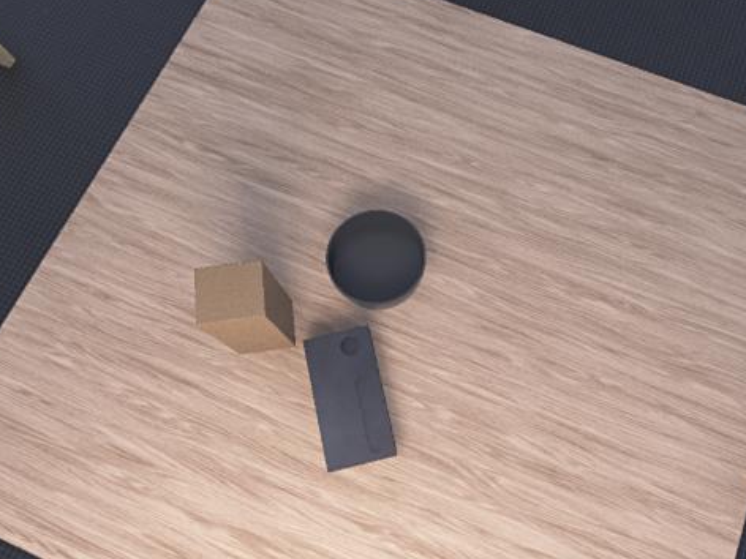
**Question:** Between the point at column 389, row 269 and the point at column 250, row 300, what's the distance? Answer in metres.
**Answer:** 0.264

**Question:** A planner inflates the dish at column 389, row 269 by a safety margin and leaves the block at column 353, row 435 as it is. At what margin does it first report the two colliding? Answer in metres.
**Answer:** 0.027

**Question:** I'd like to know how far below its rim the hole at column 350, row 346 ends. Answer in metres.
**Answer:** 0.010

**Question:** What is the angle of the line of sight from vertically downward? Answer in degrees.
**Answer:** 17

